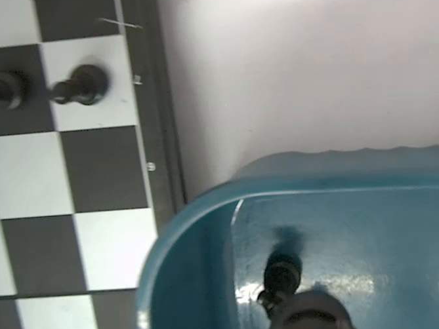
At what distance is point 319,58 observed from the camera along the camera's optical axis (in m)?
0.187

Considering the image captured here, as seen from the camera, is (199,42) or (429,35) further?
(199,42)

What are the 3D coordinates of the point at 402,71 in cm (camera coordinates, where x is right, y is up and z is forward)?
(8.0, 3.8, 17.9)

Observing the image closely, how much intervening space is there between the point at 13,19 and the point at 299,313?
164 mm

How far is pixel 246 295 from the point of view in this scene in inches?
8.98

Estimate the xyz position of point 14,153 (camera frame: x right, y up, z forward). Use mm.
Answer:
(-86, 7, 215)

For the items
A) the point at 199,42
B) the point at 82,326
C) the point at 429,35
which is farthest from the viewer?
the point at 82,326

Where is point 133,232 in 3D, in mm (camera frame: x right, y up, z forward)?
(-36, -27, 213)

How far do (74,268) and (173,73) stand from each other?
0.309ft

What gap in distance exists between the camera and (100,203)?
212mm

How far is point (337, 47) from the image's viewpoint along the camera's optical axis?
0.183 metres

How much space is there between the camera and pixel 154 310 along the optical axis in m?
0.168

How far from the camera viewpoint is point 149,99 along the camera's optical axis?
0.192m

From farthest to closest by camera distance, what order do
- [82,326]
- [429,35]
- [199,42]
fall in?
[82,326] → [199,42] → [429,35]

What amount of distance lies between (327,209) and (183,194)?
0.065 m

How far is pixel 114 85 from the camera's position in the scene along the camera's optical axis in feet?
0.635

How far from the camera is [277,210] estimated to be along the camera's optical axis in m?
0.210

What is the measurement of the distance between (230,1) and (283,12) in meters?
0.024

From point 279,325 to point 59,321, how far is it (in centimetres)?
16.8

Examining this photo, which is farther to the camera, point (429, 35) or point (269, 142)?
point (269, 142)

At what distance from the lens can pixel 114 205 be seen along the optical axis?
211mm

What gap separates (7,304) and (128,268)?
0.205ft
